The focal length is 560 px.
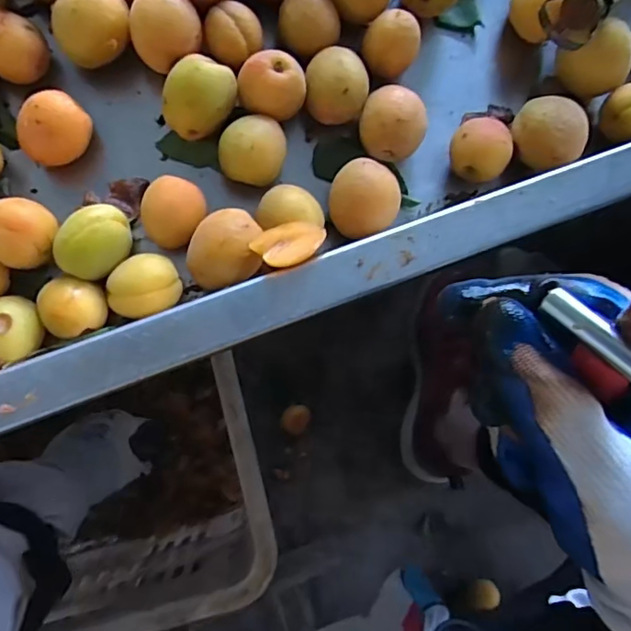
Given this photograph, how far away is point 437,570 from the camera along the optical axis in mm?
719

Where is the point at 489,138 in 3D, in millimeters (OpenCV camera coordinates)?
(95, -98, 313)

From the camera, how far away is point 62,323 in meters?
0.28

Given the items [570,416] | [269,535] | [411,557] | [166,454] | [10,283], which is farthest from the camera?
[411,557]

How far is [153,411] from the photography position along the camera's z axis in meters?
0.60

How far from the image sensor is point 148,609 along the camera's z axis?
1.398ft

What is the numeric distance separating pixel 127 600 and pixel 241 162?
36.4cm

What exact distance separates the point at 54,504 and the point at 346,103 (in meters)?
0.34

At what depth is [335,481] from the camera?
2.460ft

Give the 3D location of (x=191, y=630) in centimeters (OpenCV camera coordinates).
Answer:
(-15.2, 38.4, 67.1)

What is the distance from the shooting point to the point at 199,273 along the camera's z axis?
28.7cm

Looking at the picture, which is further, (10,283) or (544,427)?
(10,283)

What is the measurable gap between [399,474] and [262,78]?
560mm

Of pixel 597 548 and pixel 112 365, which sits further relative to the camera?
pixel 112 365

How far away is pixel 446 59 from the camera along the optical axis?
35.1cm

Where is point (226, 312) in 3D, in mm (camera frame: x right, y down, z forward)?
(-43, -1, 268)

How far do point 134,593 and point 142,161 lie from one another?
353mm

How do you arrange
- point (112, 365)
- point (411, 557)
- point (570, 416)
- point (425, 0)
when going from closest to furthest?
1. point (570, 416)
2. point (112, 365)
3. point (425, 0)
4. point (411, 557)

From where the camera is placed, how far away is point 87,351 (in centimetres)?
25.8

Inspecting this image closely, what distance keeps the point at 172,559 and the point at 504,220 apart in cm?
42.7

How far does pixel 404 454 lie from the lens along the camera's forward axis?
28.39 inches

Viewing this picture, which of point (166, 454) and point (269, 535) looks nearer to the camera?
point (269, 535)

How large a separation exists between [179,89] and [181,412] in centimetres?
39.9
